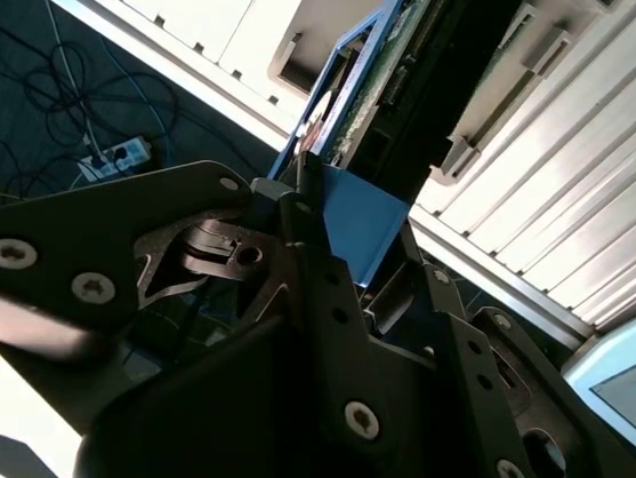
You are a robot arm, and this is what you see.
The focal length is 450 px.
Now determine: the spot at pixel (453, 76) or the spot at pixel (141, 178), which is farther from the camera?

The spot at pixel (453, 76) is deeper.

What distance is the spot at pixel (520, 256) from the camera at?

The depth is 19.0in.

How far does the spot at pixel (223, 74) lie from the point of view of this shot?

It's about 16.0in away.

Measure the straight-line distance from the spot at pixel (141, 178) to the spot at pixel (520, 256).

~18.2in

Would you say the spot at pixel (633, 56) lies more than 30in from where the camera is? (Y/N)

N.

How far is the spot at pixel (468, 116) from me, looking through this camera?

It's 15.7in away.

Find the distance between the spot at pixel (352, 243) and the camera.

Maybe 5.2in.

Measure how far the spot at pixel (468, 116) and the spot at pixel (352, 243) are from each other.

Approximately 12.3in.

